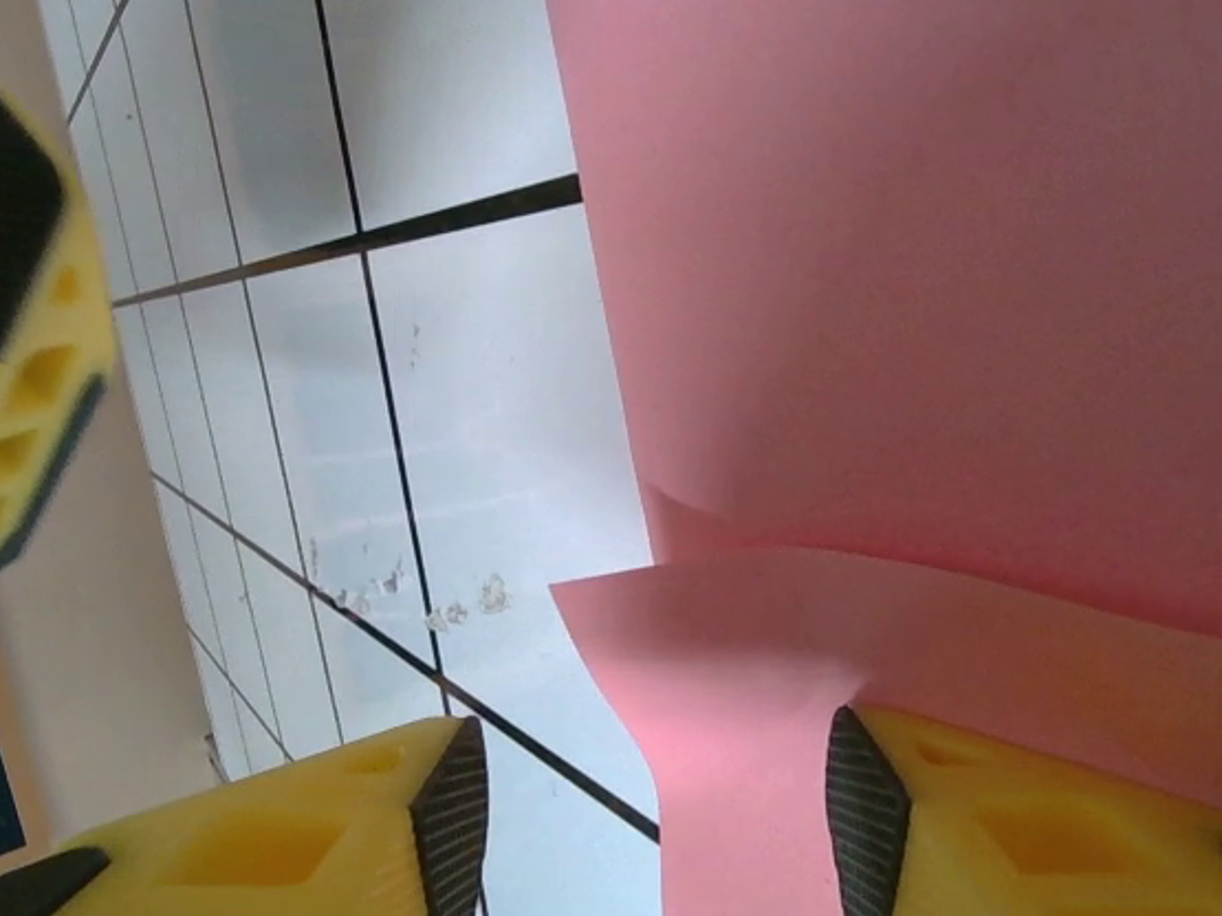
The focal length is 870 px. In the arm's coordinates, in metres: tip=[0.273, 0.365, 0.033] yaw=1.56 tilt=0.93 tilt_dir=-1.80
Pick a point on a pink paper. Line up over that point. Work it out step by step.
Pink paper: pixel (725, 659)
Spot straight below the gripper: (781, 696)
Error right in the image ≈ -0.008 m
Error up in the image ≈ 0.002 m
Image right, in the arm's axes = (cos(yaw), sin(yaw)) = (cos(1.56), sin(1.56)) = (0.011, 1.000)
Image up, in the arm's axes = (-sin(yaw), cos(yaw)) = (-1.000, 0.011)
Move = error right · image right + error up · image up = -0.008 · (0.011, 1.000) + 0.002 · (-1.000, 0.011) = (-0.002, -0.008) m
Goal = tip + move = (0.273, 0.365) + (-0.002, -0.008) = (0.271, 0.357) m
Distance to move = √((-0.002)² + (-0.008)²) = 0.008 m
Already lined up (within 0.02 m)? 0.008 < 0.02, so yes
